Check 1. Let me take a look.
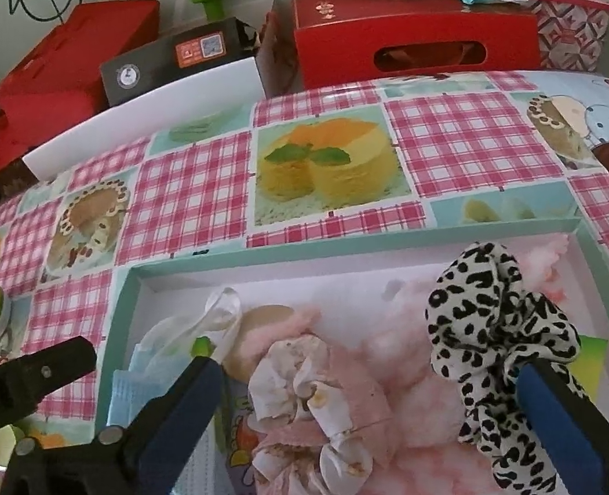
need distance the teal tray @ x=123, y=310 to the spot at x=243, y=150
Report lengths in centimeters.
Just about 17.0 centimetres.
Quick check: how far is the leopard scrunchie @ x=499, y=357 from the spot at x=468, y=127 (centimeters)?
It comes to 22.5 centimetres.
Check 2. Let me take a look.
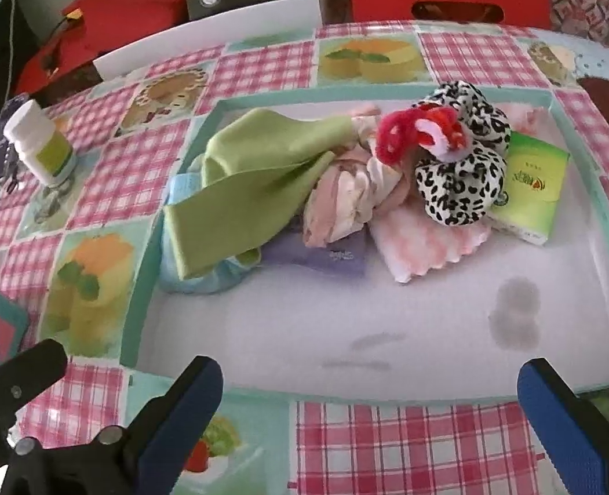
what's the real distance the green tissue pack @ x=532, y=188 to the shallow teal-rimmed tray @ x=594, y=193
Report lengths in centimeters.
Straight line: 5.8 centimetres.
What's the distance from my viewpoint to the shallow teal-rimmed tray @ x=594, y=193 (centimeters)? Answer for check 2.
Roughly 17.6 centimetres.
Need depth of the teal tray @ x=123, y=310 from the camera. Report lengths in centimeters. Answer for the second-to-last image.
I'd estimate 20.7 centimetres.
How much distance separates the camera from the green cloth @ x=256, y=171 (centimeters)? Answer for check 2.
Roughly 17.6 centimetres.
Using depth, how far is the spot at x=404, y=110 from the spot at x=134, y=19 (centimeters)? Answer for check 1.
Around 47.5 centimetres.
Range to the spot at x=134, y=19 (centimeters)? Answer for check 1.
It's about 44.4 centimetres away.
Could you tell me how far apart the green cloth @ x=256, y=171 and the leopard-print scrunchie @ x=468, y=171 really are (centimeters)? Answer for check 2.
Close to 10.9 centimetres.
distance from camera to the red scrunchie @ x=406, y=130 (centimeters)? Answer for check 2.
The camera is 16.6 centimetres from the red scrunchie @ x=406, y=130.
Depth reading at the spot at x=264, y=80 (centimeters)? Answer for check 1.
Depth: 37.9 centimetres.
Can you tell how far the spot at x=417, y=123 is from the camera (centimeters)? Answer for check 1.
Roughly 27.7 centimetres.
